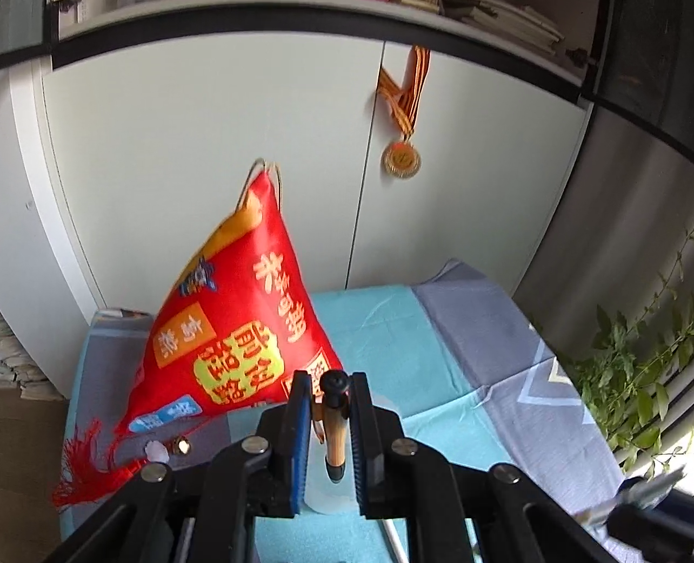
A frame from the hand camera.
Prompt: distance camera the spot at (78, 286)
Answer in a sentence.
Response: It's roughly 46.4 cm from the lens.

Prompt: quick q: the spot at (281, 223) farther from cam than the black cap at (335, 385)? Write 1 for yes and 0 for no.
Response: 1

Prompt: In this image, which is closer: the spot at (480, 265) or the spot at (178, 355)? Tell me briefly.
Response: The spot at (178, 355), it seems.

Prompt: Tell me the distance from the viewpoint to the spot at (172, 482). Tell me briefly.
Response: Somewhere near 5.9 cm.

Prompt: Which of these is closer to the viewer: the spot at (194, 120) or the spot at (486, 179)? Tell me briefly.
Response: Going with the spot at (194, 120).

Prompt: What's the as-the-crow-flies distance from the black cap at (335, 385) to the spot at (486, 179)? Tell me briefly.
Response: approx 63.4 cm

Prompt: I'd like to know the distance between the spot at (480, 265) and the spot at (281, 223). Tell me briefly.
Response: Straight line: 67.2 cm.

